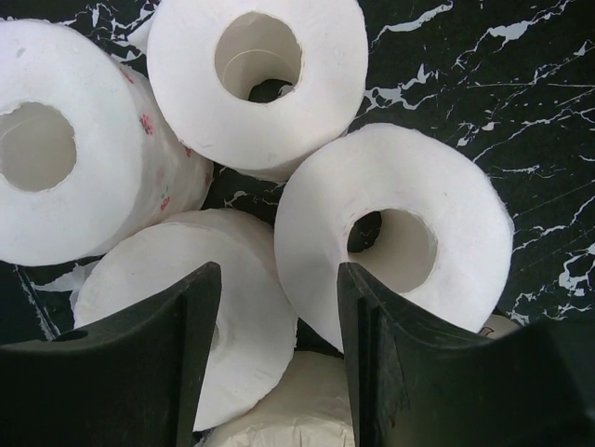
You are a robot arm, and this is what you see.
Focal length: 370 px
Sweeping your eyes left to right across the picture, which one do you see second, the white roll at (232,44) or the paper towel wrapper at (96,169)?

The white roll.

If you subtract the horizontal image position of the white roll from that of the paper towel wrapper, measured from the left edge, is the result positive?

No.

